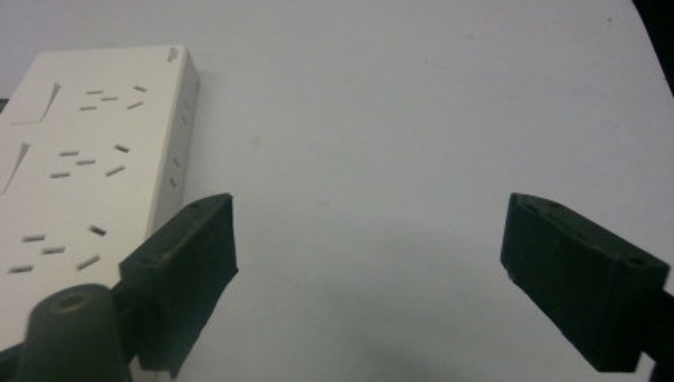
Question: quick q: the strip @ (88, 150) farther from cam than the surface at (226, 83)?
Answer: No.

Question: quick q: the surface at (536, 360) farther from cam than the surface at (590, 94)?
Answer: No.

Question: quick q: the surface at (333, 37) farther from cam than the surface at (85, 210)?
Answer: Yes.

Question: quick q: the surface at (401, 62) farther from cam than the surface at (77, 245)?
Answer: Yes.

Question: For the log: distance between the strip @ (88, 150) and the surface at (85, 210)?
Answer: 3.5 centimetres.

